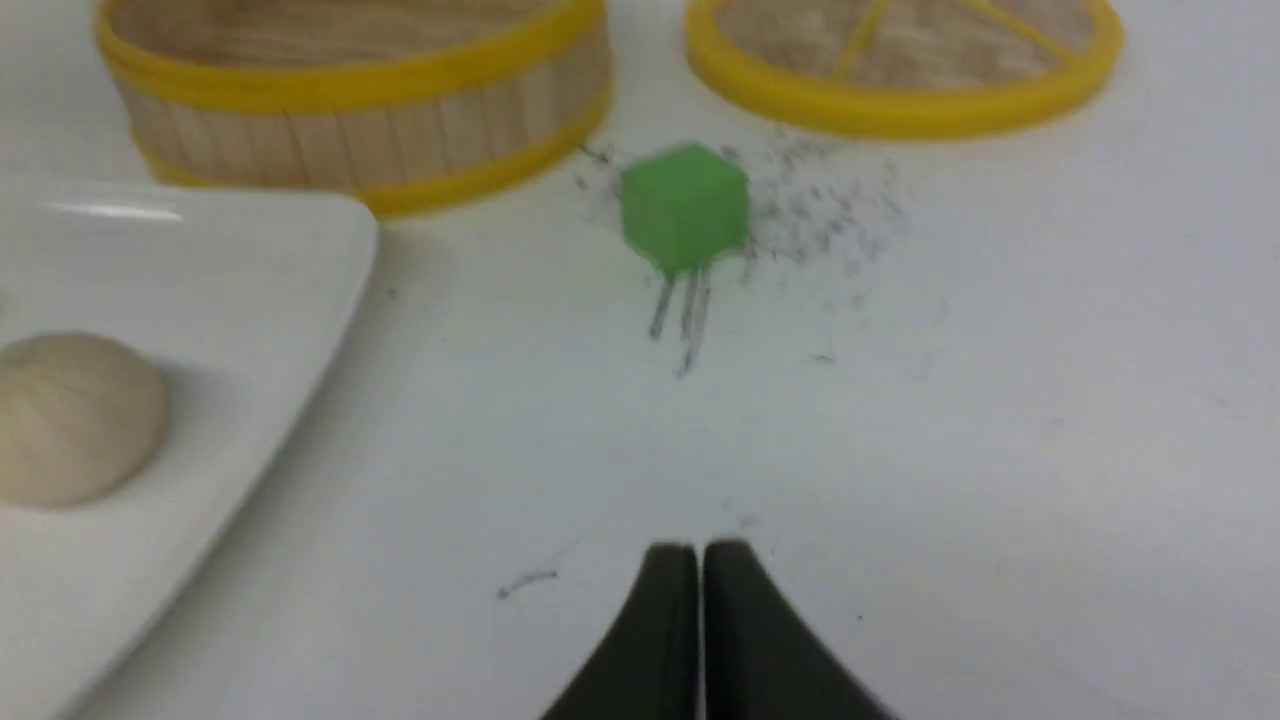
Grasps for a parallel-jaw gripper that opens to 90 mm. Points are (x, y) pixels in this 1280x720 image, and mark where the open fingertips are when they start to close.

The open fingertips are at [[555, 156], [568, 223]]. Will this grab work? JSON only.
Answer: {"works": false, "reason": "misses"}

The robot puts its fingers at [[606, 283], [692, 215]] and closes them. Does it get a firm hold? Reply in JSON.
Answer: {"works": false, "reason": "finger_hits_object"}

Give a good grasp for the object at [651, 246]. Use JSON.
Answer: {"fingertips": [[599, 258], [759, 201]]}

